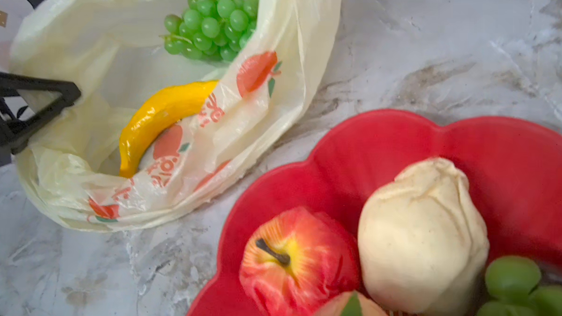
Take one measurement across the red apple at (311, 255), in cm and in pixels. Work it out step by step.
Real size ≈ 5.9 cm
Edges: (250, 296), (347, 231)
Size in pixels = √((347 - 250)² + (296 - 231)²) = 117 px
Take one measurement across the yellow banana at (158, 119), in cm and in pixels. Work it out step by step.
Real size ≈ 11.3 cm
Edges: (120, 157), (198, 82)
Size in pixels = √((198 - 120)² + (157 - 82)²) = 108 px
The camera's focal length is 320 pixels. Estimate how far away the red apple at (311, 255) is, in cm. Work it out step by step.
Depth = focal length × real size / size in pixels = 320 × 5.9 / 117 = 16.1 cm
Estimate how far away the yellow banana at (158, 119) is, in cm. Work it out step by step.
Depth = focal length × real size / size in pixels = 320 × 11.3 / 108 = 33.5 cm
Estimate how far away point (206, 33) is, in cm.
32.9
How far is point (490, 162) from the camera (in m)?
0.18
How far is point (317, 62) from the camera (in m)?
0.27
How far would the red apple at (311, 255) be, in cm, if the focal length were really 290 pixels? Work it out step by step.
Depth = focal length × real size / size in pixels = 290 × 5.9 / 117 = 14.6 cm
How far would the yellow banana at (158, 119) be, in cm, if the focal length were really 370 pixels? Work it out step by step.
Depth = focal length × real size / size in pixels = 370 × 11.3 / 108 = 38.7 cm
